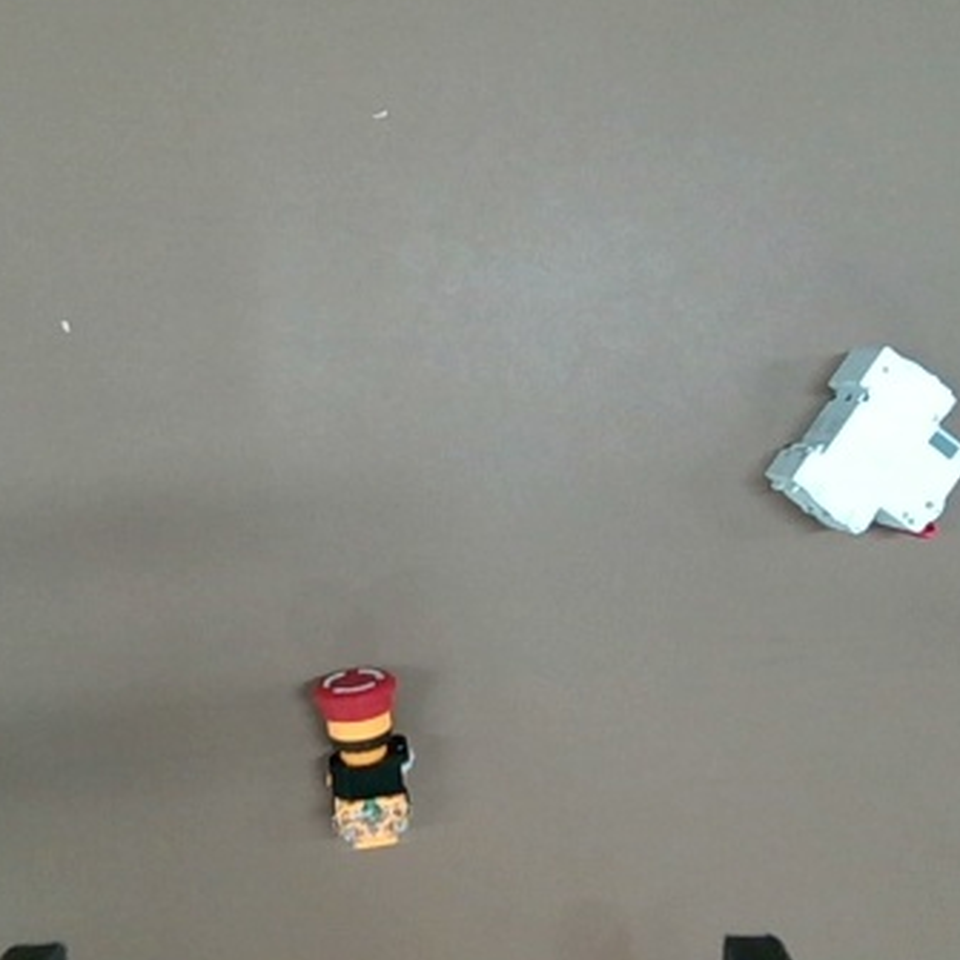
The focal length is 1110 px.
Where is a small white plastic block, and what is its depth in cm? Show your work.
Position in the image: (881, 462)
Edge pixels: (830, 525), (934, 377)
Span in the image = sqrt((934 - 830)**2 + (525 - 377)**2) = 181 px
Physical span ~ 8.1 cm
Distance from the camera = focal length * physical span / span in the image = 1110 * 8.1 / 181 = 49.7 cm
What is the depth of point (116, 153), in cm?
47.7
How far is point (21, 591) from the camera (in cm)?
49.8
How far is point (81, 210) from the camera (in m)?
0.48
